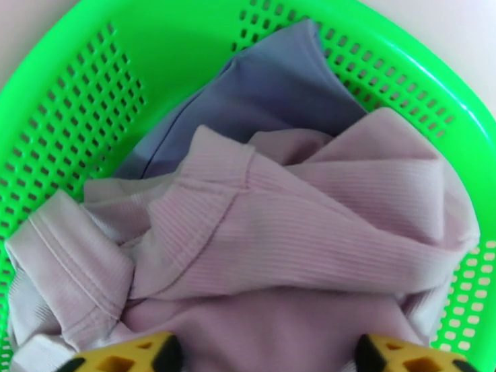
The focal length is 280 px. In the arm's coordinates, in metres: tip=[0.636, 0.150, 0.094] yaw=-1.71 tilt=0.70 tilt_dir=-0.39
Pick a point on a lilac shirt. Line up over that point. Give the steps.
Lilac shirt: pixel (295, 222)
Spot straight below the gripper: (272, 349)
Error right in the picture: about 0.003 m
Error up in the picture: about 0.043 m
Picture right, in the arm's axes = (cos(yaw), sin(yaw)) = (cos(-1.71), sin(-1.71)) = (-0.139, -0.990)
Picture up, in the arm's axes = (-sin(yaw), cos(yaw)) = (0.990, -0.139)
Move = error right * picture right + error up * picture up = 0.003 * (-0.139, -0.990) + 0.043 * (0.990, -0.139) = (0.042, -0.009) m
Goal = tip + move = (0.636, 0.150) + (0.042, -0.009) = (0.678, 0.141) m
Distance to move = sqrt(0.042^2 + (-0.009)^2) = 0.043 m
Already lined up (within 0.02 m)? 0.043 >= 0.02, so no
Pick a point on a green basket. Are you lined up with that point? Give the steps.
Green basket: pixel (73, 101)
Spot straight below the gripper: (272, 349)
Error right in the picture: about -0.093 m
Error up in the picture: about 0.100 m
Picture right, in the arm's axes = (cos(yaw), sin(yaw)) = (cos(-1.71), sin(-1.71)) = (-0.139, -0.990)
Picture up, in the arm's axes = (-sin(yaw), cos(yaw)) = (0.990, -0.139)
Move = error right * picture right + error up * picture up = -0.093 * (-0.139, -0.990) + 0.100 * (0.990, -0.139) = (0.112, 0.078) m
Goal = tip + move = (0.636, 0.150) + (0.112, 0.078) = (0.748, 0.228) m
Distance to move = sqrt(0.112^2 + 0.078^2) = 0.136 m
Lined up (within 0.02 m)? 0.136 >= 0.02, so no
